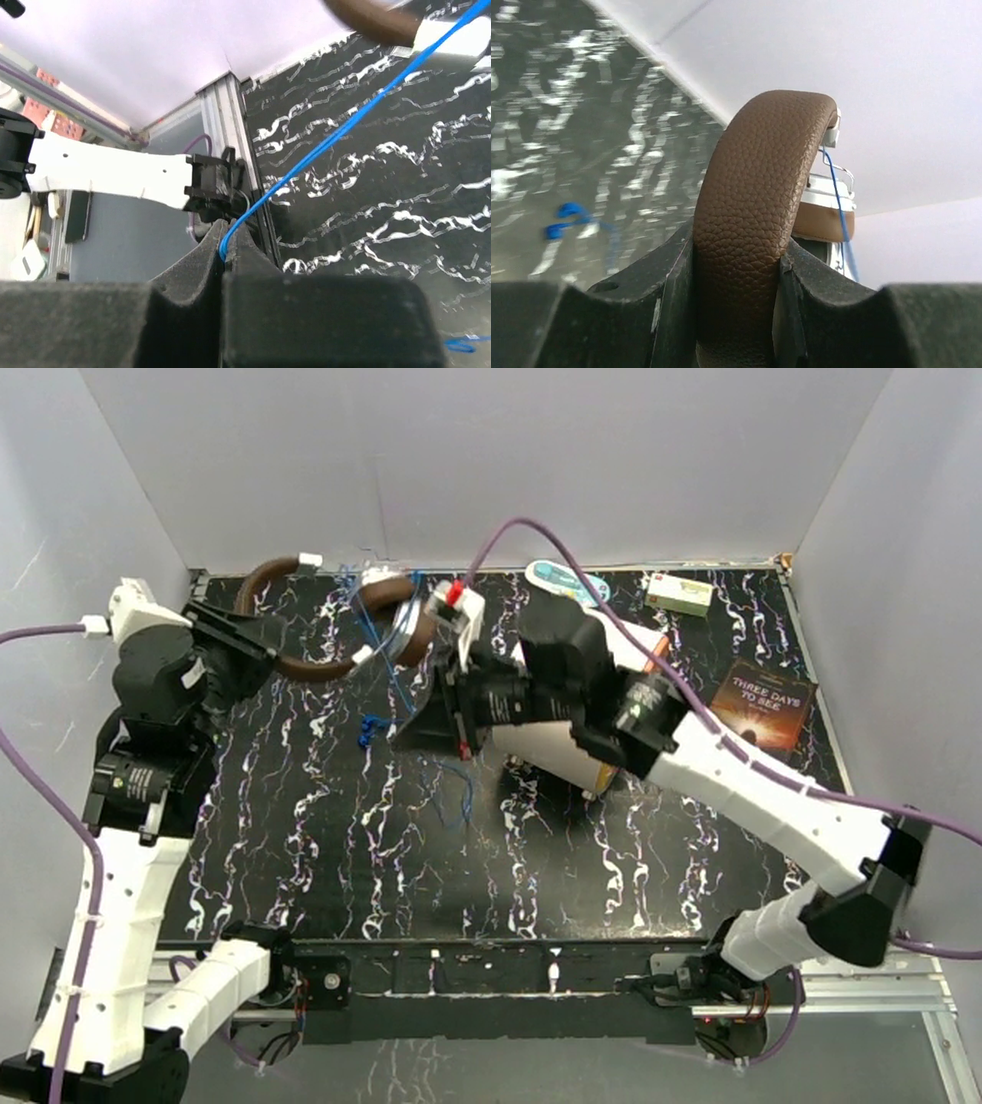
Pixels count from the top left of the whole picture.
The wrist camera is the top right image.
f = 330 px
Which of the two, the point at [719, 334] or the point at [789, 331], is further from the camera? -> point at [719, 334]
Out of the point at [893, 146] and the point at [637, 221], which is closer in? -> point at [637, 221]
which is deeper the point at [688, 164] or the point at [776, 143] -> point at [688, 164]
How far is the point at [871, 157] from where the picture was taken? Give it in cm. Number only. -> 83.1
